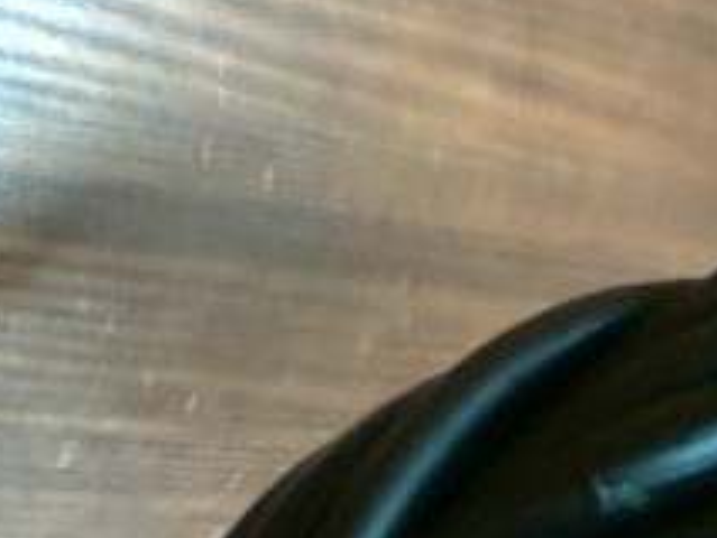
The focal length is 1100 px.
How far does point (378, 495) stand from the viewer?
0.08m

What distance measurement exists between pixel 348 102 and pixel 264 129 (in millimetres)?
18

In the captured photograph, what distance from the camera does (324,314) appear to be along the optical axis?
207mm

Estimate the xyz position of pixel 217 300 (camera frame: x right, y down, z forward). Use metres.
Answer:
(-0.026, 0.006, 0.195)

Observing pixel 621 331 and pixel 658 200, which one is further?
pixel 658 200

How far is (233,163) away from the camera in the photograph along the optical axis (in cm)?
19.4

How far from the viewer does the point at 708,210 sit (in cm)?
25.2

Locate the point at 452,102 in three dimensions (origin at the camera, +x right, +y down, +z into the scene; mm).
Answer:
(17, -32, 214)

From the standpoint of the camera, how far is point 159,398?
19.3cm

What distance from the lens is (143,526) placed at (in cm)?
19.4

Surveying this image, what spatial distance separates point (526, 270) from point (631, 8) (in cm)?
5.8

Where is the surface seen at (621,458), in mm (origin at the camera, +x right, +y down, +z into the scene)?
(18, 14, 79)

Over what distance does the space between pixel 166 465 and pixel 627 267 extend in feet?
0.36

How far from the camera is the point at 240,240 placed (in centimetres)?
19.6

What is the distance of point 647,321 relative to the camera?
91 mm

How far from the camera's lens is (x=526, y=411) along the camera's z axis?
0.09 meters

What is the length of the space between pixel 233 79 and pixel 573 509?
12.9 centimetres

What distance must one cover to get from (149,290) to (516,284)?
7.9cm

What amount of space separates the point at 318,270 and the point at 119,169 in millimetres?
43
